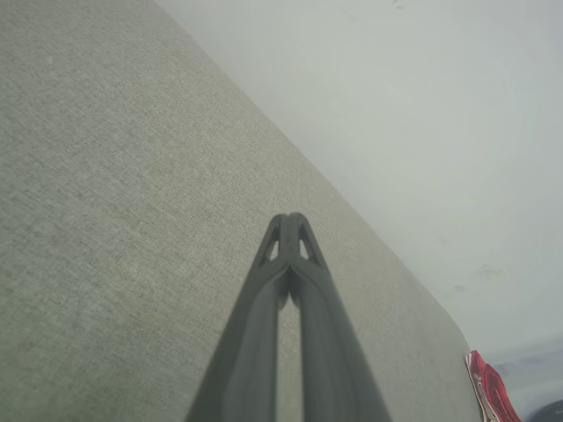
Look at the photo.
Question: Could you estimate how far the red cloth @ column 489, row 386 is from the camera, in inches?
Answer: 19.5 in

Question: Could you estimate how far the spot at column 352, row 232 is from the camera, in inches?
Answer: 15.9 in

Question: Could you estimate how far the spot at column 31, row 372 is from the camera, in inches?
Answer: 5.1 in

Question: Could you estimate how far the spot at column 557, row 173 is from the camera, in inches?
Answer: 22.6 in

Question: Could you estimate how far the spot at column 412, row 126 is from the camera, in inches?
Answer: 22.9 in

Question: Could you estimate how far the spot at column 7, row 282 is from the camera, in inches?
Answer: 5.4 in

